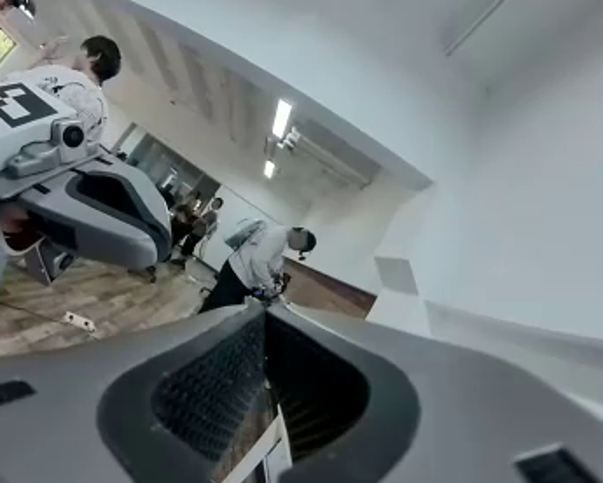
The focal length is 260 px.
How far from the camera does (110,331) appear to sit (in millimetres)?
1800

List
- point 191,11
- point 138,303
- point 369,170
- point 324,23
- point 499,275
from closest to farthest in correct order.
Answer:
point 499,275, point 191,11, point 324,23, point 138,303, point 369,170

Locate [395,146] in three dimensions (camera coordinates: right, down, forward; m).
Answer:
(0.555, -0.529, 1.430)

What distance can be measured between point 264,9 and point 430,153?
4.609ft

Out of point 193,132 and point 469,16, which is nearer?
point 469,16

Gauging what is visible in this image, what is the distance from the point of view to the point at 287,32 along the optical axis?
1305 millimetres

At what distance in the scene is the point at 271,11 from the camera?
1.288 m

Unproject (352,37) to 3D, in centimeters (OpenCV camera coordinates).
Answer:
(37.2, -129.9, 140.3)

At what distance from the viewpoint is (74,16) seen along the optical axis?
2.661 metres

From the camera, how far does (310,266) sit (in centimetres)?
390.2

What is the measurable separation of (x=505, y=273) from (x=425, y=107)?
3.666ft

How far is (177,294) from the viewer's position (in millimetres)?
3535

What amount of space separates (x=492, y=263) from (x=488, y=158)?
707 mm

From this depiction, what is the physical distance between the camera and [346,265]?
279.7cm

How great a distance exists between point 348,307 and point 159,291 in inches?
93.81

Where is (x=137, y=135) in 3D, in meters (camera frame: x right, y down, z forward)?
(-3.410, -2.104, 4.534)

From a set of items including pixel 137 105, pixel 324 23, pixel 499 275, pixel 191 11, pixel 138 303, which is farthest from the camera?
pixel 137 105

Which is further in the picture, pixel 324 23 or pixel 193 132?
pixel 193 132

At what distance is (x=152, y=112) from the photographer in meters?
4.527

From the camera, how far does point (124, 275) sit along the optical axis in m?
2.850

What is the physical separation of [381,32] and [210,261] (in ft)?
15.004

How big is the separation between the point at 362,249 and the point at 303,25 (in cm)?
203.4
